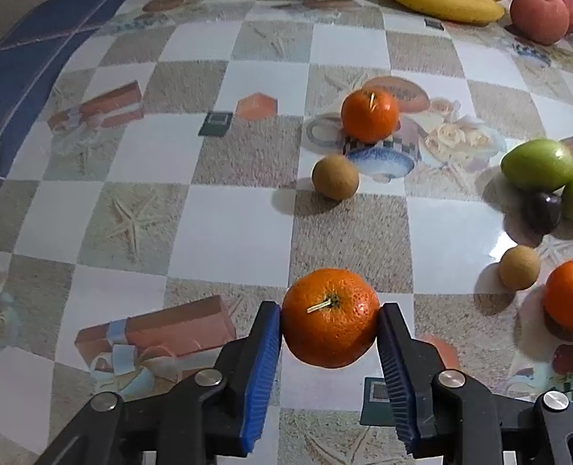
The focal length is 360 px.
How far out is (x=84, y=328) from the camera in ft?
0.580

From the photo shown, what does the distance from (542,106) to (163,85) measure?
32.9cm

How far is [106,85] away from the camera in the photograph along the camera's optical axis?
0.876 ft

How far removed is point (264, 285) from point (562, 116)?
296mm

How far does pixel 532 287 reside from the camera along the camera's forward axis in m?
0.174

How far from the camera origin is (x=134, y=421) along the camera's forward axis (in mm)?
67

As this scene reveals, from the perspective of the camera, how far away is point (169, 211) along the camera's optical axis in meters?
0.209

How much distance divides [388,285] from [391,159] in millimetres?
86

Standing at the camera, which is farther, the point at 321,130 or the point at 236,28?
the point at 236,28

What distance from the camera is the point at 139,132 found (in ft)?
0.790

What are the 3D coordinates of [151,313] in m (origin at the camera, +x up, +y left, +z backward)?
(-0.044, 0.074, -0.180)

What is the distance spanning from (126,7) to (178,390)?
452 mm

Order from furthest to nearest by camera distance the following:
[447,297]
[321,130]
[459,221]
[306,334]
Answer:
[321,130] > [459,221] > [447,297] > [306,334]

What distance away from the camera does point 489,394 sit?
6.3cm

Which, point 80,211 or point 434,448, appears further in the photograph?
point 80,211

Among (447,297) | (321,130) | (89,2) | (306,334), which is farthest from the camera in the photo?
(89,2)

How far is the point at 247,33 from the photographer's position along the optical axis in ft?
0.939

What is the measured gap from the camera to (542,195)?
178 millimetres

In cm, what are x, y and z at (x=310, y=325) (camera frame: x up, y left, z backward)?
(-3.0, -0.7, -11.0)

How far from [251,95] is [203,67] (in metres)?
0.059

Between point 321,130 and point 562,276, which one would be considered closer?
point 562,276

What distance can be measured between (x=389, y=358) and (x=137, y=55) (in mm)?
321

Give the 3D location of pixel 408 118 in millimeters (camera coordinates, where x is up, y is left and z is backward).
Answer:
(82, -87, -236)
